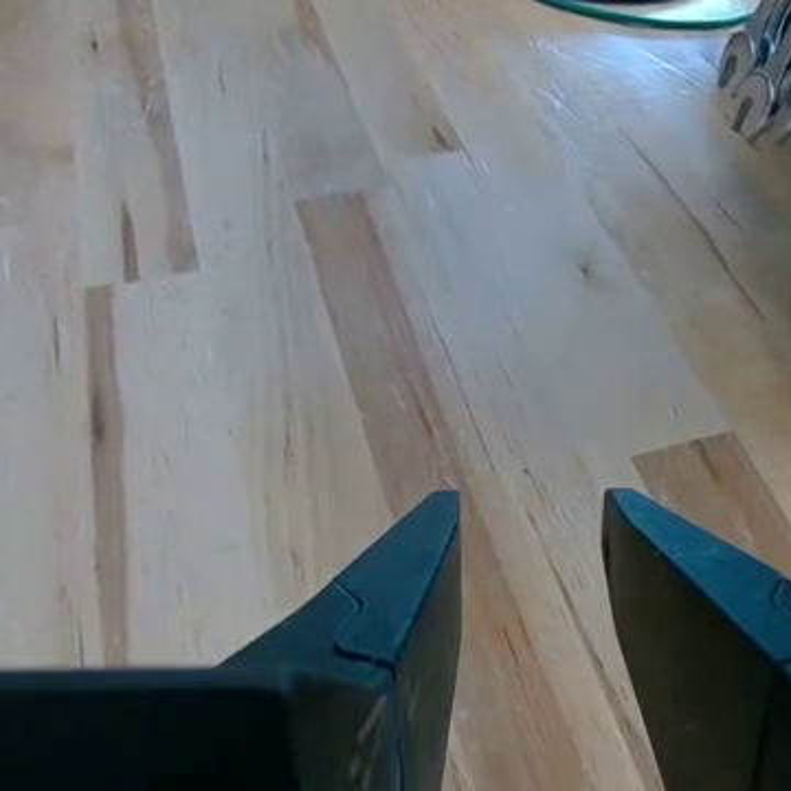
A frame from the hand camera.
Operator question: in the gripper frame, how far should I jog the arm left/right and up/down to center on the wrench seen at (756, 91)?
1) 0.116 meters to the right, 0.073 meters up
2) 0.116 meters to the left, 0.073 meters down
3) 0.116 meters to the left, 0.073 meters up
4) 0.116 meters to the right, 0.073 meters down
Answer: 1
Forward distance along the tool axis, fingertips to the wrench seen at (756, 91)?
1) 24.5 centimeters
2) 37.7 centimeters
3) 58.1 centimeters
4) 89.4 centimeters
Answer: 1
